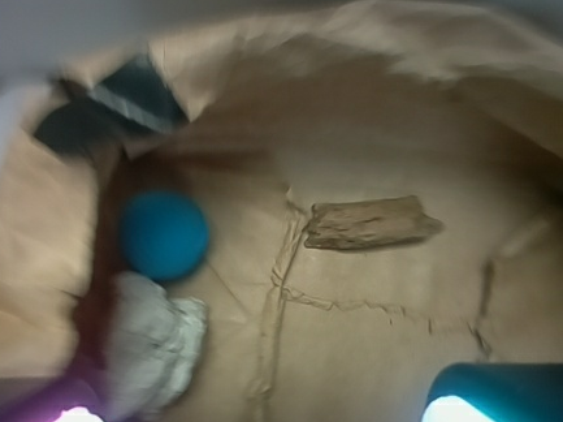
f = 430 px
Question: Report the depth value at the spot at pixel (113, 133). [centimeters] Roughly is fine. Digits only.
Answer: 12

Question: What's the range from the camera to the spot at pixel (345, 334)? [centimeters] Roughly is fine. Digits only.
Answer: 21

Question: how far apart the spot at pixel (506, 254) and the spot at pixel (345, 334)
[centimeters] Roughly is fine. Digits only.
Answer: 9

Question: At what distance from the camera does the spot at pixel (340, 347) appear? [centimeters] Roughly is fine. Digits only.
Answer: 21

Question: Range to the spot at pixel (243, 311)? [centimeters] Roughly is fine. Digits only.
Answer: 21

